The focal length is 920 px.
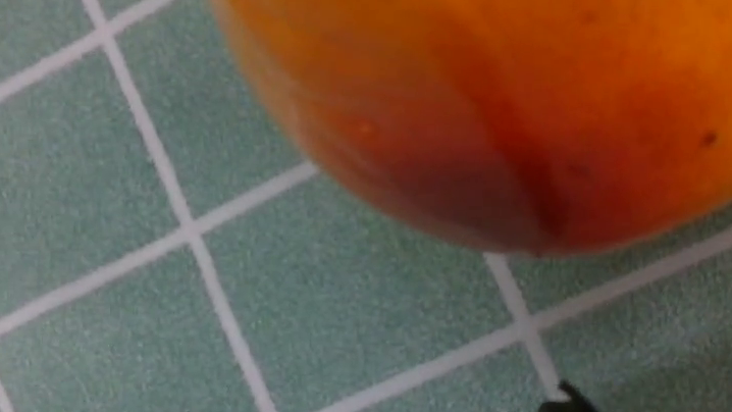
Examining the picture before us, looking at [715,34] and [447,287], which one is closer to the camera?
[715,34]

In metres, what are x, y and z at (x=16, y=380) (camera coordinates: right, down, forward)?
(-0.065, 0.033, 0.173)

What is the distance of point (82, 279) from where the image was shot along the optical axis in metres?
0.17

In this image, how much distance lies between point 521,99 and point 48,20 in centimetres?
12.2

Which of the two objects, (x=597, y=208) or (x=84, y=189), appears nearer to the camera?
(x=597, y=208)

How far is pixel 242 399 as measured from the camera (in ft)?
0.52

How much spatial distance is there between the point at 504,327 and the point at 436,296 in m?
0.01

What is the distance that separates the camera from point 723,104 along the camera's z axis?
0.08 metres

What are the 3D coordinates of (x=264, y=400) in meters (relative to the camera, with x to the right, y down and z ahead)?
(-0.017, 0.033, 0.158)

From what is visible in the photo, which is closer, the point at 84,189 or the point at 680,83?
the point at 680,83

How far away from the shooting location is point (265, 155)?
160 mm

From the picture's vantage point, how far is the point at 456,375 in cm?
14.8

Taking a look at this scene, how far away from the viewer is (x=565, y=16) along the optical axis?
0.08 meters

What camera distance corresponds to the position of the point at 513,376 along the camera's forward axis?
145mm

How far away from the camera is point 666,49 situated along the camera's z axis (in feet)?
0.26

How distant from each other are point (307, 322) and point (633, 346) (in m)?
0.05

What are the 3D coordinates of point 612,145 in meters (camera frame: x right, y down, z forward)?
(0.022, -0.005, 0.083)

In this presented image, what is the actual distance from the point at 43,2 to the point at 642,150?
0.13 m

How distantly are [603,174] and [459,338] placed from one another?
6.8 cm

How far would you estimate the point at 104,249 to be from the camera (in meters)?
0.17

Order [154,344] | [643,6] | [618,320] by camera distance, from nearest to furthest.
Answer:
[643,6]
[618,320]
[154,344]

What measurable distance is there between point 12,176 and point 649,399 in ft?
0.40

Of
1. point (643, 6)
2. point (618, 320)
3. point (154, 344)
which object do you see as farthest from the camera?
point (154, 344)
